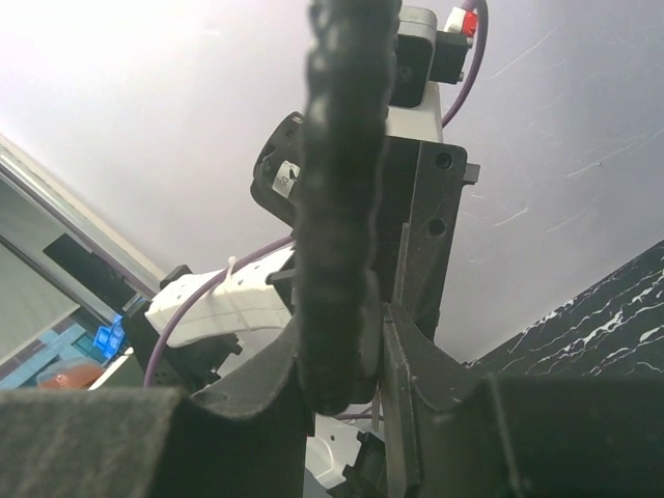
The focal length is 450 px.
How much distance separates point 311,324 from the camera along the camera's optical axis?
9.4 cm

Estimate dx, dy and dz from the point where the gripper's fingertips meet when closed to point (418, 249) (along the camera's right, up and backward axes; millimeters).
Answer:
(34, 20, -60)

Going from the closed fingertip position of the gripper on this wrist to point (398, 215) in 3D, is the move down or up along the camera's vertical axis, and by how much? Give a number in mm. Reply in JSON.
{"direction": "up", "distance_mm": 37}

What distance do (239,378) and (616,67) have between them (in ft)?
2.273

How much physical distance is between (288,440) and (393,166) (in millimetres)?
162

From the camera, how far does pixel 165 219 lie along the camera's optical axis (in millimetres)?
827

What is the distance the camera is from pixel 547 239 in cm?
70.0

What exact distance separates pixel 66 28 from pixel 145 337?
0.540 metres

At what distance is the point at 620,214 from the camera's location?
2.163ft

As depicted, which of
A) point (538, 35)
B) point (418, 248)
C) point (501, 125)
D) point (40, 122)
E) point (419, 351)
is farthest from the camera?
point (40, 122)

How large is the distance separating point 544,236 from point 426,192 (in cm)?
57.3

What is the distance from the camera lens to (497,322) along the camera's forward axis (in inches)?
30.84

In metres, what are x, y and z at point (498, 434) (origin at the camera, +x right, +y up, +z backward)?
(0.016, -0.018, -0.041)

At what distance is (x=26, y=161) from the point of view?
2.716 ft

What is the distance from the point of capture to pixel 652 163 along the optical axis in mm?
620

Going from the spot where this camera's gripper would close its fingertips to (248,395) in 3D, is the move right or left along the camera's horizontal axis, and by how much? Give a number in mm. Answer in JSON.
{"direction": "left", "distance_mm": 21}

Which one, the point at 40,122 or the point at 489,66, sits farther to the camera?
the point at 40,122

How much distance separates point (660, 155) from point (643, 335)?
277 mm

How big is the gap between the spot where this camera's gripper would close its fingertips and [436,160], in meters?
0.095

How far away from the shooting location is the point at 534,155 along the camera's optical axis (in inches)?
25.63

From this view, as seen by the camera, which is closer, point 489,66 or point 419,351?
point 419,351

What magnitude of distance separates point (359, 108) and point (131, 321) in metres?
0.445

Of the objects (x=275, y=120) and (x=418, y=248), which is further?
(x=275, y=120)

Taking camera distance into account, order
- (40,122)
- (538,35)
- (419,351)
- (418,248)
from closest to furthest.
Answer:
(419,351) → (418,248) → (538,35) → (40,122)

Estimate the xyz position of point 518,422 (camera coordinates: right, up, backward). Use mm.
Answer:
(16, -15, -38)

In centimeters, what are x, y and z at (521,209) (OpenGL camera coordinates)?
(29.7, 6.3, -68.9)

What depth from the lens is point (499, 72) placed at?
2.020 feet
